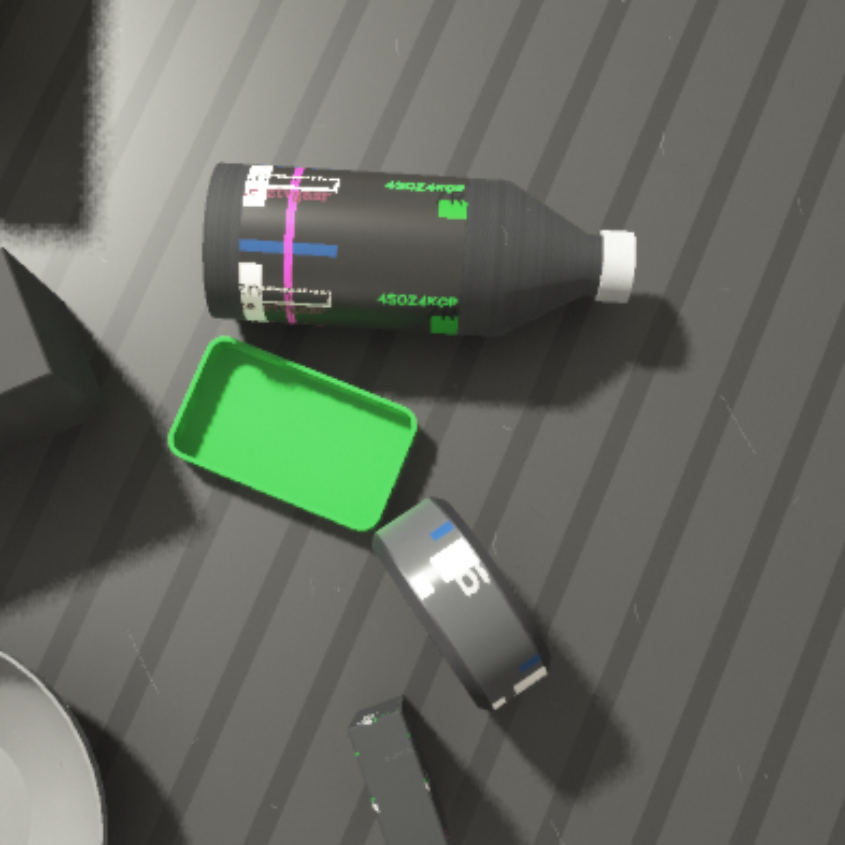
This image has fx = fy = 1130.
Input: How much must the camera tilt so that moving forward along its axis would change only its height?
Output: 10°.
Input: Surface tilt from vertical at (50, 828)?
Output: 64°.
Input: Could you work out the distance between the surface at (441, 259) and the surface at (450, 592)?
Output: 135 mm.
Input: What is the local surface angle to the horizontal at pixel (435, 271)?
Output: 30°.
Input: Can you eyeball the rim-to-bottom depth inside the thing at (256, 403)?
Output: 14 mm.
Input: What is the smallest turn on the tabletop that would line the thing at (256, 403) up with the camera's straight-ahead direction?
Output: 70°.
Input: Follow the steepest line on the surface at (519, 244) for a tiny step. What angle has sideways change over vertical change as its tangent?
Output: 61°.
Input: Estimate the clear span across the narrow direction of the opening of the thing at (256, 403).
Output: 54 mm.
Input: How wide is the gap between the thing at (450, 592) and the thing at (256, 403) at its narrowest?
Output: 12 mm.
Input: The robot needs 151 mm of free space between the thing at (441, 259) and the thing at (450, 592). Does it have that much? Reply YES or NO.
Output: NO.
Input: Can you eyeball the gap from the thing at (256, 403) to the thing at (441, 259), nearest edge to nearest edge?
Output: 8 mm.
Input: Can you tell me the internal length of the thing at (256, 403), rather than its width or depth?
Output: 96 mm.
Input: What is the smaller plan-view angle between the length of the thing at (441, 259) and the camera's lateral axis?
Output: 4°.
